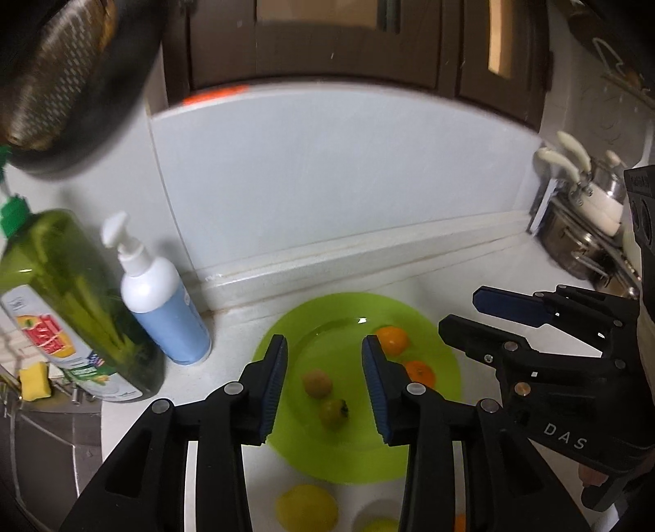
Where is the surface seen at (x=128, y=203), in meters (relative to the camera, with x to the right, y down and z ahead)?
(-0.199, -0.076, 0.190)

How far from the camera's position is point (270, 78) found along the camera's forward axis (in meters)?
0.214

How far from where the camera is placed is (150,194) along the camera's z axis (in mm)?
196

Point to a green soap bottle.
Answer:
(69, 303)

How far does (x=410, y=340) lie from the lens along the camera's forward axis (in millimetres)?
272

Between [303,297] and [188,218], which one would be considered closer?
[188,218]

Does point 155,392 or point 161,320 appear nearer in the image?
point 161,320

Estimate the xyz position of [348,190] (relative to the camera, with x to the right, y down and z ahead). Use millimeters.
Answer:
(27, -102, 281)

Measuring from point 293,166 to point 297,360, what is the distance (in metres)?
0.205

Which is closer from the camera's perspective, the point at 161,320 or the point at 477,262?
the point at 161,320

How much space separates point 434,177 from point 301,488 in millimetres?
386

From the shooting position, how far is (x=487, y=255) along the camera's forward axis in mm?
411

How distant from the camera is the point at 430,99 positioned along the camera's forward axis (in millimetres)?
234

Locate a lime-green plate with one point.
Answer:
[348, 462]

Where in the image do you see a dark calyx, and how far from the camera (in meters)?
(344, 409), 0.201 meters

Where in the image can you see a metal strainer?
(61, 82)

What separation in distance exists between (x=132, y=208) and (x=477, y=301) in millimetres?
317

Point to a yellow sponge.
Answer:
(35,382)

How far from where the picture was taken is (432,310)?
0.319 metres

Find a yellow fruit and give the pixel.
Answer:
(306, 507)

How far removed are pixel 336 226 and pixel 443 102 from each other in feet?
0.745

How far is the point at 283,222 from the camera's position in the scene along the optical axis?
0.281 metres

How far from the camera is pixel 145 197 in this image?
0.195 metres
